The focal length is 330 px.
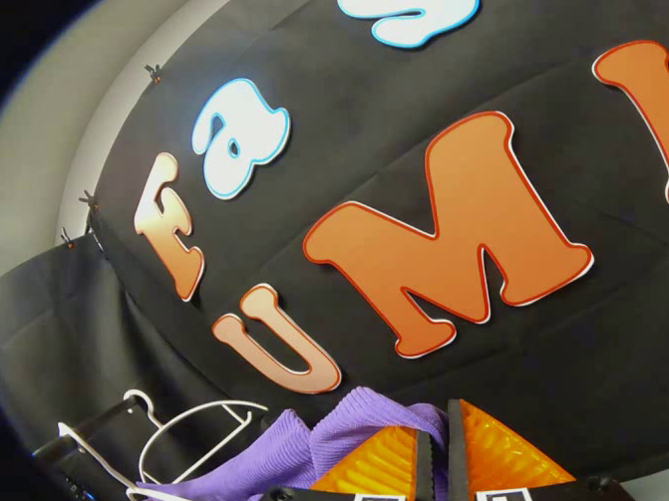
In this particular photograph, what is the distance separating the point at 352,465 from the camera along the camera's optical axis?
85 millimetres

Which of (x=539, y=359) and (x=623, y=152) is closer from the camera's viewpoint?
(x=623, y=152)

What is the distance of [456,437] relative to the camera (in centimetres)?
9.2

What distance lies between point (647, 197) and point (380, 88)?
17.43 inches

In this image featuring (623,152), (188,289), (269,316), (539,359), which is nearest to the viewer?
(623,152)

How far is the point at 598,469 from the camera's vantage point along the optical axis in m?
0.502

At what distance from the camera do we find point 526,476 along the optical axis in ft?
0.193

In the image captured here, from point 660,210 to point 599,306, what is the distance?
0.203 meters

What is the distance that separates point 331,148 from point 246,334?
480mm

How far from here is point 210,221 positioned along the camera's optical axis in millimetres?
642

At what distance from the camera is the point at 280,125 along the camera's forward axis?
52.0 cm

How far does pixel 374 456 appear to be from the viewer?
89 millimetres

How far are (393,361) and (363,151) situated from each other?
1.351 ft

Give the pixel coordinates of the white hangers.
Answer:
(189, 440)

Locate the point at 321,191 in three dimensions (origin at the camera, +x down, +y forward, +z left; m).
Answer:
(-0.105, 0.503, 0.024)

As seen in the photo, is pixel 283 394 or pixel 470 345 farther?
pixel 283 394

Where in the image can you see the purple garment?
(308,440)

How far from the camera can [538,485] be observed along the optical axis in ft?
0.173

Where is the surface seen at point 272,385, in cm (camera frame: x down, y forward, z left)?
(37.7, 74.0, 17.9)
